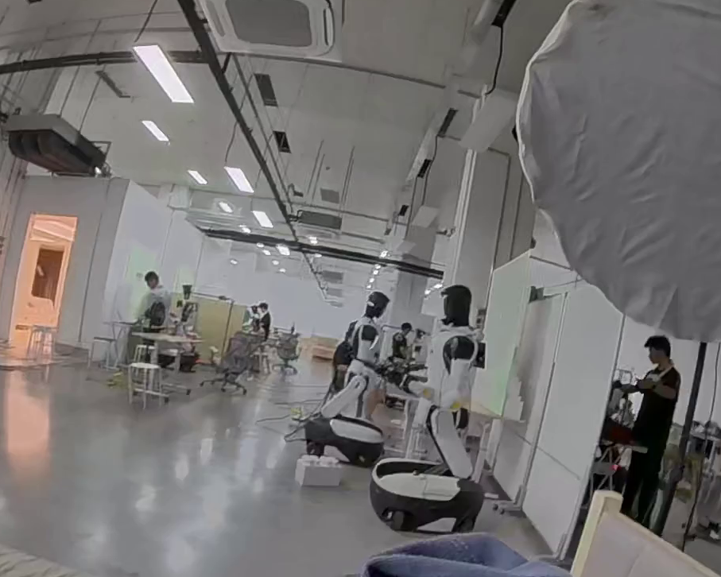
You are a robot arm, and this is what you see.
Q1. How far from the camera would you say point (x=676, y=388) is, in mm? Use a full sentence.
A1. The z-distance from the camera to point (x=676, y=388) is 3274 millimeters.

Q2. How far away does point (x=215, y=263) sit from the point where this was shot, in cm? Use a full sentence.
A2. Point (x=215, y=263) lies at roughly 731.8 centimeters from the camera.

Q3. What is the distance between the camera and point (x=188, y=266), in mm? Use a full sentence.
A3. From where the picture was taken, point (x=188, y=266) is about 7331 millimeters away.

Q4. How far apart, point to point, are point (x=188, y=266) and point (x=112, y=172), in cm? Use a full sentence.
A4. Taking depth into account, point (x=188, y=266) and point (x=112, y=172) are 230.1 centimeters apart.

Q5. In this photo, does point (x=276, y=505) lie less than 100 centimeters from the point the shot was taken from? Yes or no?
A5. no

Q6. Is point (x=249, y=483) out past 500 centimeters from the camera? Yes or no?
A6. no

